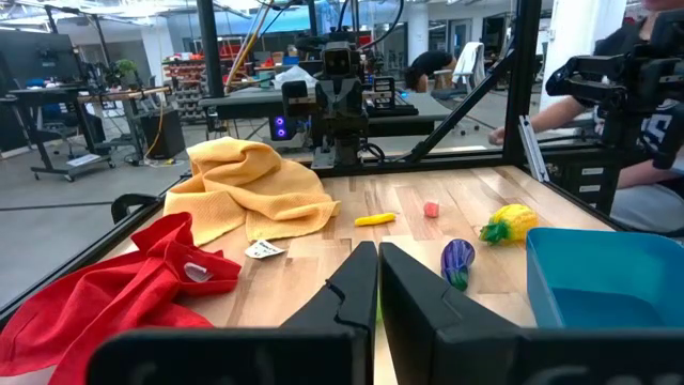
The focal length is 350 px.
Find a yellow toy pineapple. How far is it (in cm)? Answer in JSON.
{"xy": [514, 219], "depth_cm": 45.2}
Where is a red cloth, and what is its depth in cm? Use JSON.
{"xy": [112, 298], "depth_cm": 35.0}
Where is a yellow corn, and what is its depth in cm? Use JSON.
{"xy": [367, 220], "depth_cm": 54.0}
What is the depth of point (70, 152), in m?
3.778
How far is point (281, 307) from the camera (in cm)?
37.0
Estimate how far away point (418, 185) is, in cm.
68.3
